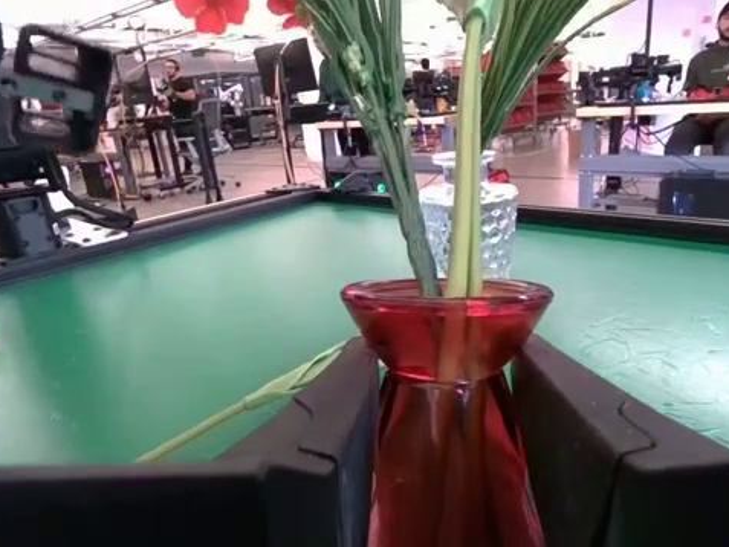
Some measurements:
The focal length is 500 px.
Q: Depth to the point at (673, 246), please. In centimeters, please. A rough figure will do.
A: Roughly 42 cm.
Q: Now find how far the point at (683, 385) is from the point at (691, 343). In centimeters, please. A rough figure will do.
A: Roughly 5 cm.
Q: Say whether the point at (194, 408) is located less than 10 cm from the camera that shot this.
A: No.
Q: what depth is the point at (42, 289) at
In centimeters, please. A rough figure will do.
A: Roughly 49 cm.
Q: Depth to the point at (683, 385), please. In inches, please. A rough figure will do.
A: Roughly 9 in.
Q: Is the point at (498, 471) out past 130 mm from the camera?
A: No.
